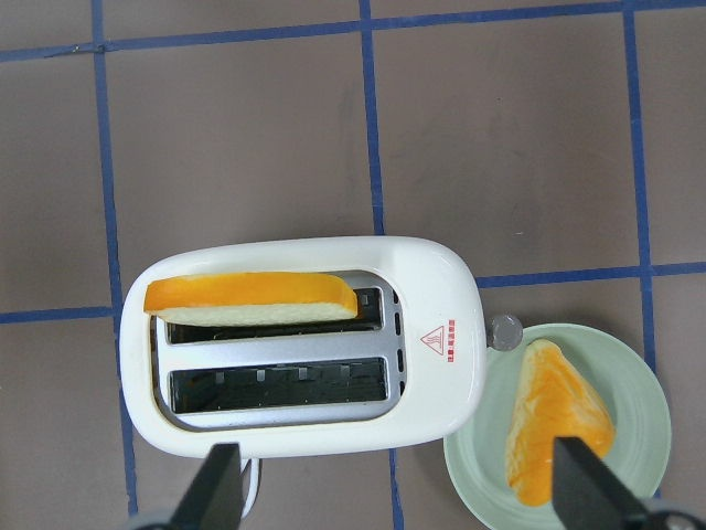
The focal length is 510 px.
### What depth does the camera see point (296, 305) at in centimeters? Number only.
24.4

### Range to point (172, 24) in centimeters? Number only.
46.3

### Depth of point (349, 50) from the viewer in centimeters? Number only.
46.4

### Find the depth of point (39, 481). Measure in centimeters. Number only.
47.7

### What's the depth to point (253, 199) in centimeters? Number only.
46.7

